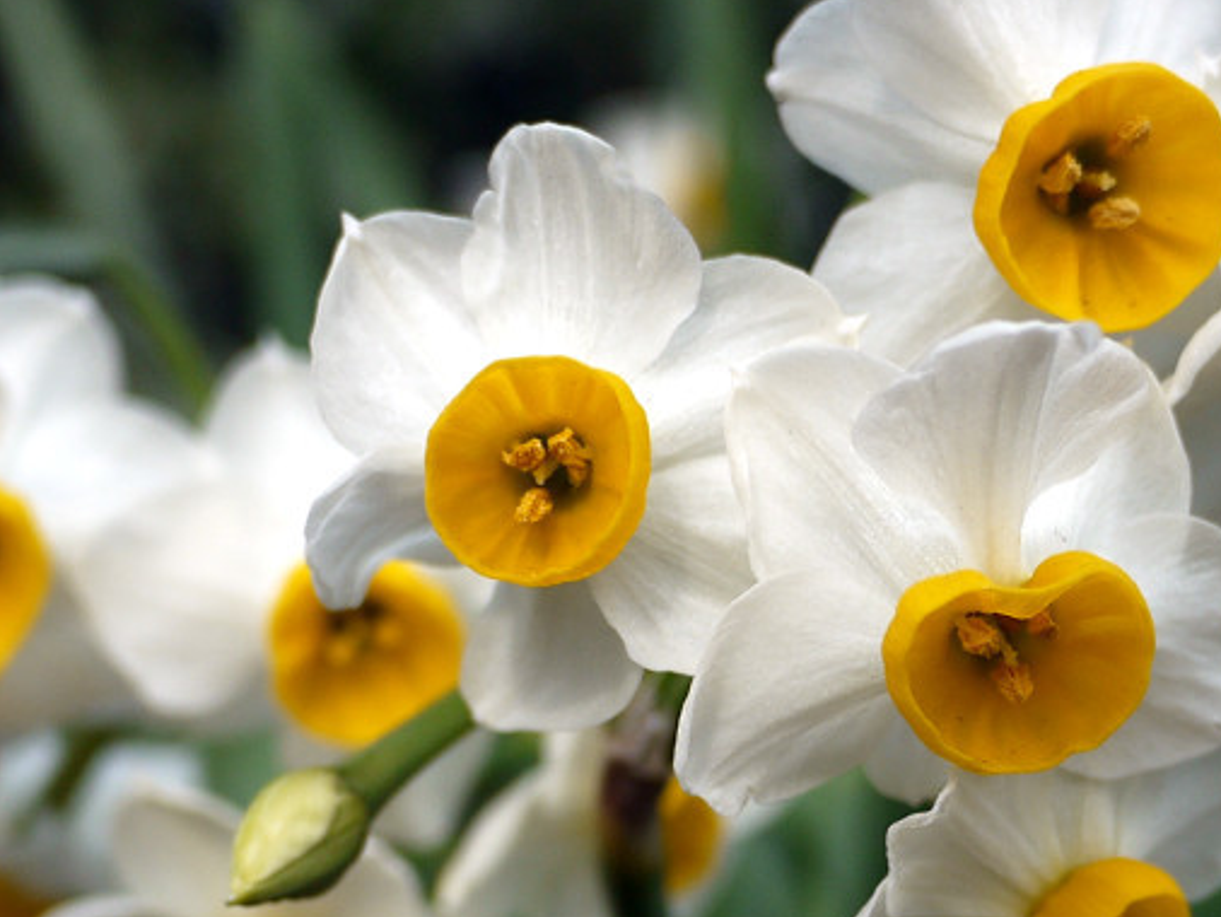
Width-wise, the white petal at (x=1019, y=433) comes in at 1.9 cm.
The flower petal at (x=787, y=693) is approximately 1.7 cm in width.
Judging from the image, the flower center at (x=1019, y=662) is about 1.7 cm long.
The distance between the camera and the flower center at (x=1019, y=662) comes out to 15.9 cm.
